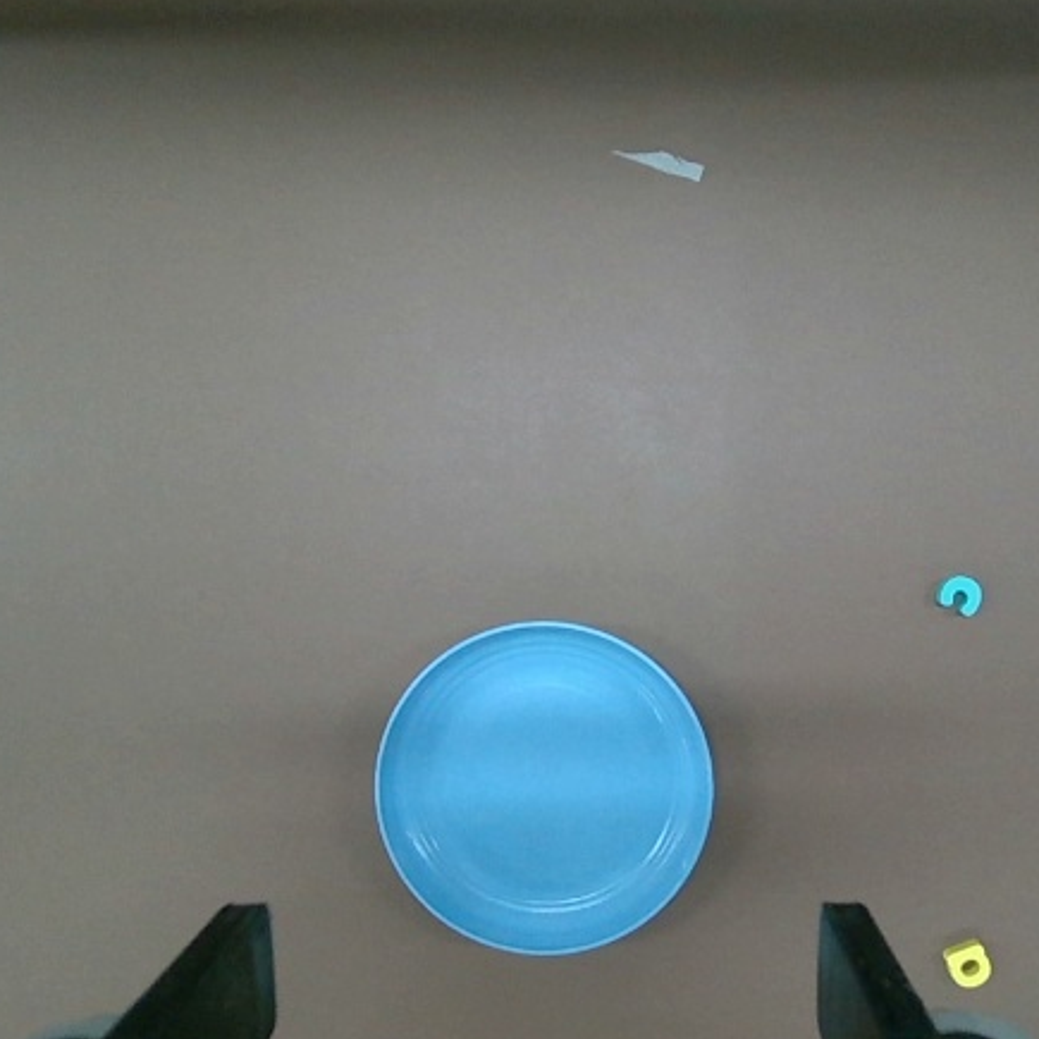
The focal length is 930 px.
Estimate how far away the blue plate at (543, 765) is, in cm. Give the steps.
True span ~ 19.8 cm
Opposite edges: (376, 789), (712, 789)
Span in pixels = 712 - 376 = 336 px
Distance = focal length * true span / span in pixels = 930 * 19.8 / 336 = 54.8 cm
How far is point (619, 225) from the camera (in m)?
0.551
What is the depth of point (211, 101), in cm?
54.7
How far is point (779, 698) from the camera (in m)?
0.563
